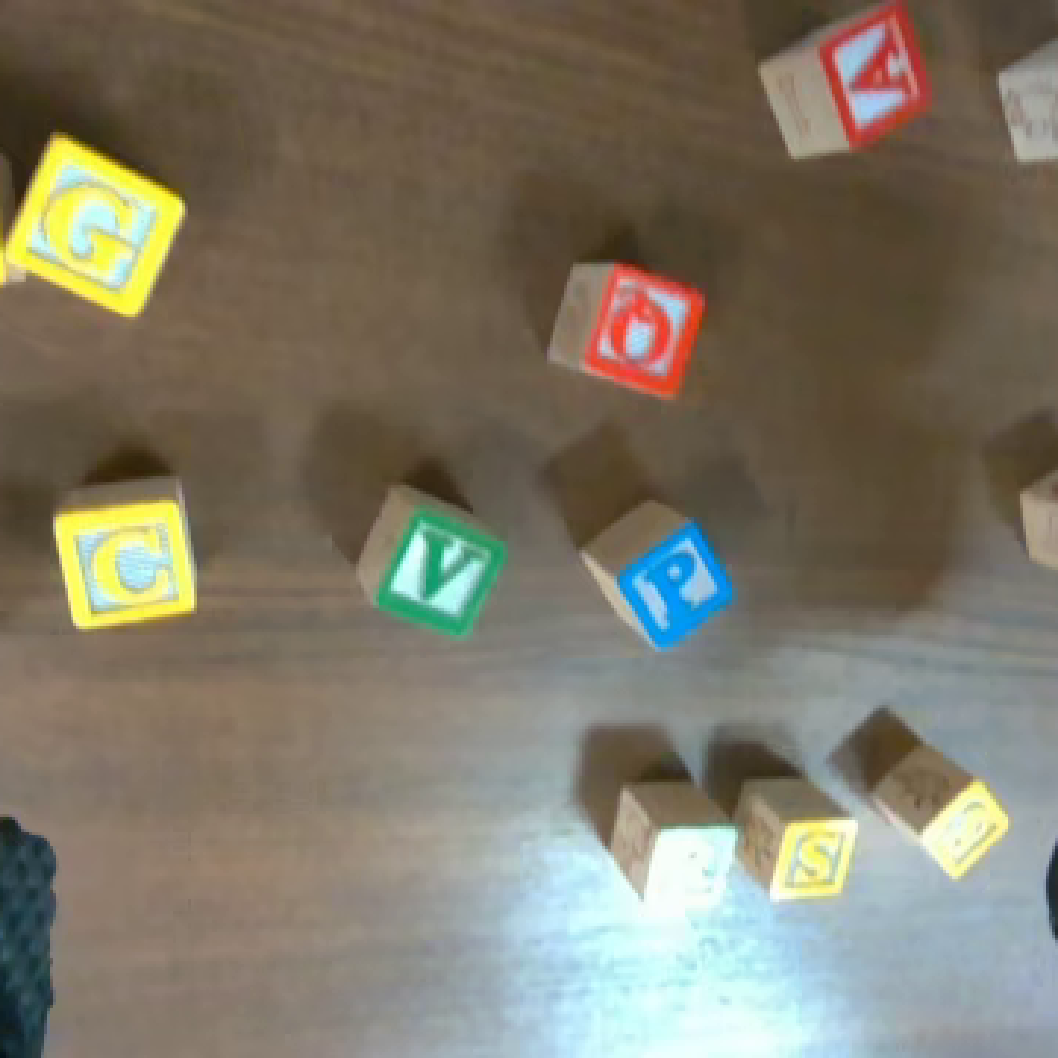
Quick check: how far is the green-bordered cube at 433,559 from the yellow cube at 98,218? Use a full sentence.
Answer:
The 3D distance between the green-bordered cube at 433,559 and the yellow cube at 98,218 comes to 11.8 centimeters.
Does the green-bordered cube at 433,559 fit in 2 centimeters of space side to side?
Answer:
nope
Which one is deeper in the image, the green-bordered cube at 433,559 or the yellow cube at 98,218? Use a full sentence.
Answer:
Between the green-bordered cube at 433,559 and the yellow cube at 98,218, the one that lies farther from the camera is the green-bordered cube.
